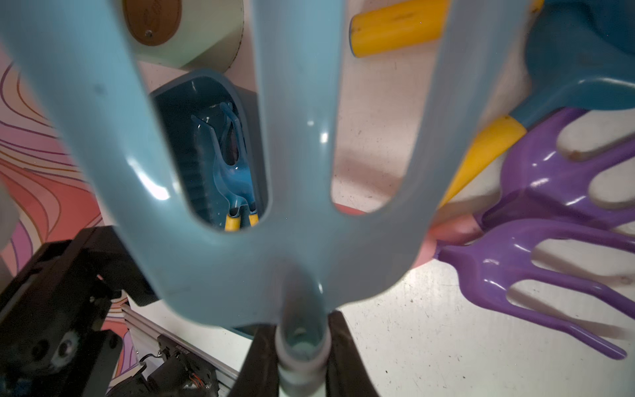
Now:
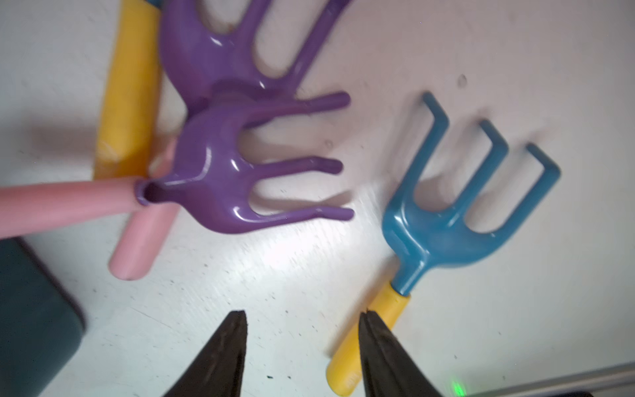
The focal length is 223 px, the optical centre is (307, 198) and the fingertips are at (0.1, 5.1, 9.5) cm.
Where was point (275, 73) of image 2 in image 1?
[600, 202]
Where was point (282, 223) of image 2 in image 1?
[521, 317]
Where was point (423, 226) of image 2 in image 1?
out of view
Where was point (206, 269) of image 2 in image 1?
[410, 303]
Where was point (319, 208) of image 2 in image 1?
[571, 325]
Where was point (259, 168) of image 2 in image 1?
[531, 269]
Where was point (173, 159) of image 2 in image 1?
[465, 235]
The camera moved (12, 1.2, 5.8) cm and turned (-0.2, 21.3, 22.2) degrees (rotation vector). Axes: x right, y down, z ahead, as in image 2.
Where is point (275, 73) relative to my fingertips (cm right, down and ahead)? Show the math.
Same point in image 1: (600, 202)
Lens distortion: small
With the camera's turn undone = (600, 202) rotated by (0.2, -21.3, -22.2) degrees = (432, 134)
Shift in x = 432 - 275 = 157 px
Pixels from centre = 432 - 307 = 125 px
Depth = (focal length * move right - pixels from centre * move ahead) / shift = (223 * 12 - 125 * 5.8) / 157 = (2676 - 725) / 157 = 1951 / 157 = 12.4 cm
Right of the camera ~ -1.8 cm
Down from the camera ~ -6.4 cm
Offset = (right, down, depth) - fingertips = (-1.8, -6.4, 12.4) - (0.1, 5.1, 9.5) = (-1.9, -11.5, 2.9) cm
Would closing now pinch that exact spot? no
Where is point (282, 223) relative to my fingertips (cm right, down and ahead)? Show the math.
Same point in image 1: (521, 317)
Lens distortion: small
With the camera's turn undone = (521, 317) rotated by (0.2, -21.3, -22.2) degrees = (420, 233)
Shift in x = 420 - 282 = 138 px
Pixels from centre = 420 - 307 = 113 px
Depth = (focal length * move right - pixels from centre * move ahead) / shift = (223 * 12 - 113 * 5.8) / 138 = (2676 - 655.4) / 138 = 2020.6 / 138 = 14.6 cm
Right of the camera = (x - centre x) * depth / focal length = (282 - 307) * 14.6 / 223 = -1.6 cm
Down from the camera = (y - centre y) * depth / focal length = (223 - 198) * 14.6 / 223 = 1.6 cm
Offset = (right, down, depth) - fingertips = (-1.6, 1.6, 14.6) - (0.1, 5.1, 9.5) = (-1.7, -3.5, 5.1) cm
Would closing now pinch that exact spot? no
